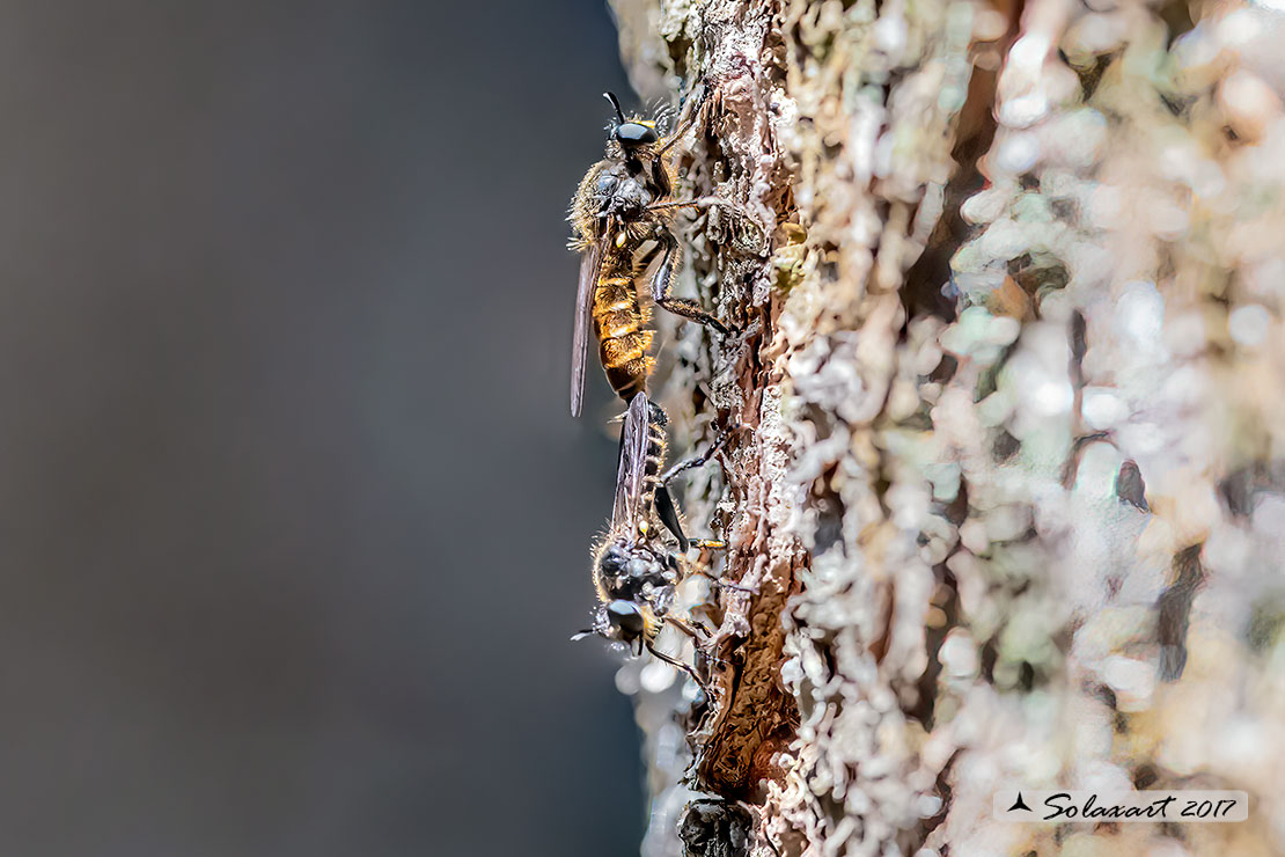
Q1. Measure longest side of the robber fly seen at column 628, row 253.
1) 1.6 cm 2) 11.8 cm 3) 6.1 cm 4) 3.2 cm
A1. 1

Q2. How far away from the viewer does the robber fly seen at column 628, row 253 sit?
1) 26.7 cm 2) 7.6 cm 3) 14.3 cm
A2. 2

